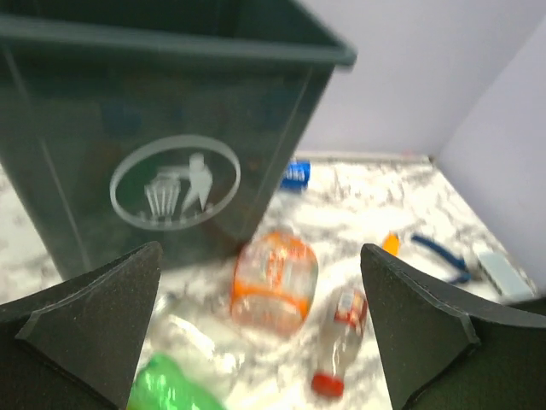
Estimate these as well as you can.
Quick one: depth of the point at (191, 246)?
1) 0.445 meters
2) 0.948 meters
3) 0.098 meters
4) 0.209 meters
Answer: 1)
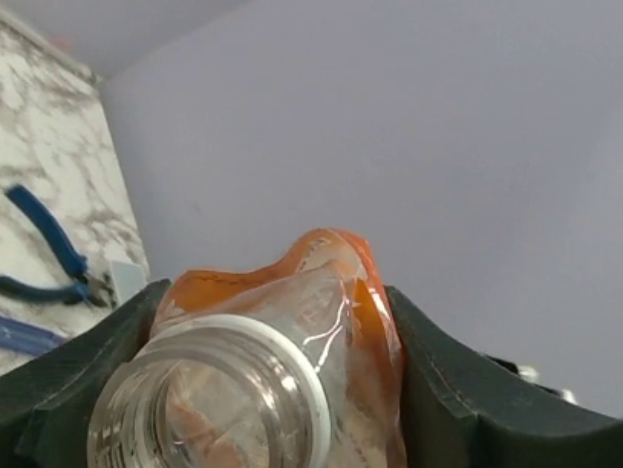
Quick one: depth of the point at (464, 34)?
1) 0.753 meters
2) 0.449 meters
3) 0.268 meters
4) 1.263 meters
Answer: 1)
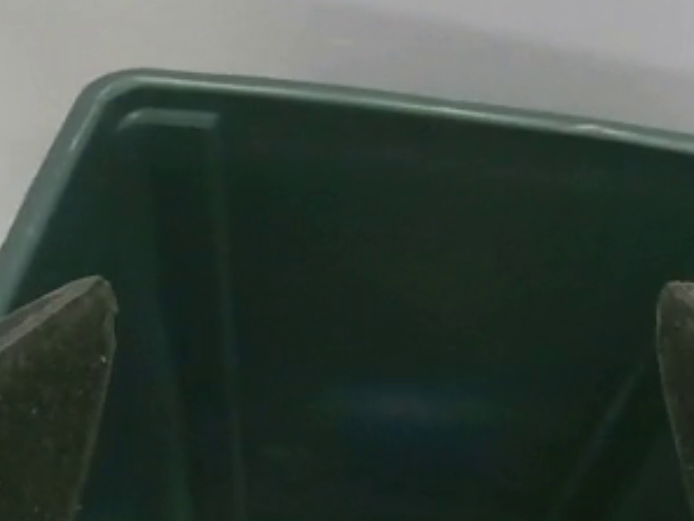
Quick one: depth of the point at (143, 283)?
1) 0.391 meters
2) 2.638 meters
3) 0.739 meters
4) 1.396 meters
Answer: 1)
